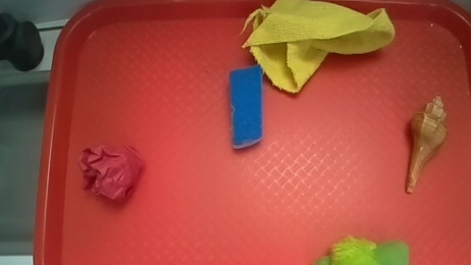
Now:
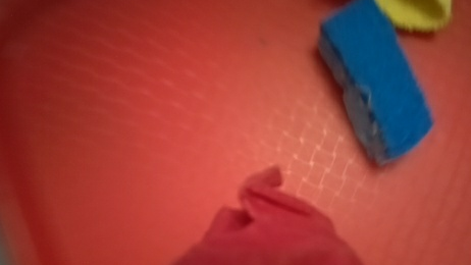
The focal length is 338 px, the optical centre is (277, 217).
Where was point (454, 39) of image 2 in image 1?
[313, 99]
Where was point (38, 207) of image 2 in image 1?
[75, 101]
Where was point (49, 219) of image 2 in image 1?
[78, 108]
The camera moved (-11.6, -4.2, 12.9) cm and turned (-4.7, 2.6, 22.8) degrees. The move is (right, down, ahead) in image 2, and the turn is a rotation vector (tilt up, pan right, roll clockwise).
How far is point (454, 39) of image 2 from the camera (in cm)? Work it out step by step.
Match in image 1: (313, 99)
Lens distortion: too large to triangulate
Depth by eye ≈ 16.0 cm
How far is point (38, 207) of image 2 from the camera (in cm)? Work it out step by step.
Match in image 1: (75, 101)
Lens distortion: too large to triangulate
Depth by eye ≈ 15.0 cm
